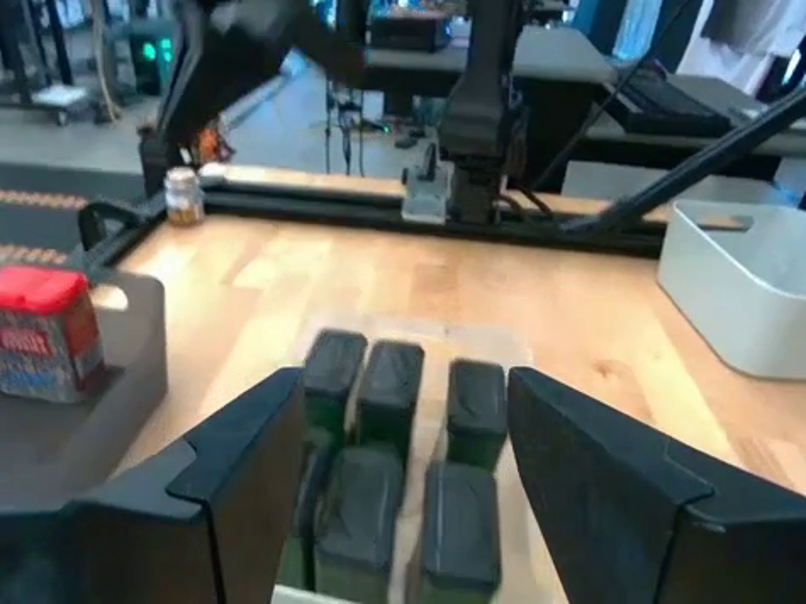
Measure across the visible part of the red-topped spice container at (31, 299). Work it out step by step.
Actual size ≈ 9.7 cm
Edges: (22, 266), (52, 400)
Apparent size = sqrt((52 - 22)^2 + (400 - 266)^2) = 137 px
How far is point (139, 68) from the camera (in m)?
4.505
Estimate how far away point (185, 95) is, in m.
0.293
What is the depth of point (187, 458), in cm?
7.1
